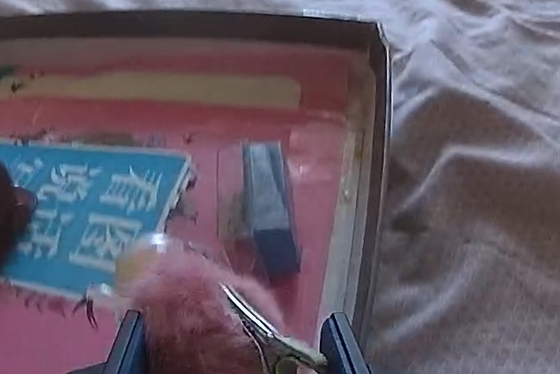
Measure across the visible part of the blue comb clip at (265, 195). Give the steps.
Actual size ≈ 5.0 cm
Edge pixels: (259, 142), (277, 279)
Size in the image = √((277 - 259)² + (279 - 142)²) = 138 px
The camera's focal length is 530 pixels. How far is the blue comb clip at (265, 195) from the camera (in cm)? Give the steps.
Distance from the camera = focal length · actual size / size in the image = 530 · 5.0 / 138 = 19.2 cm
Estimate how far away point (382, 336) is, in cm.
17.0
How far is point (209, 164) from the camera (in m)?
0.238
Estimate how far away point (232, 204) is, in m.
0.220
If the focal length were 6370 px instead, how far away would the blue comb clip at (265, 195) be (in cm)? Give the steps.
Distance from the camera = focal length · actual size / size in the image = 6370 · 5.0 / 138 = 230.8 cm
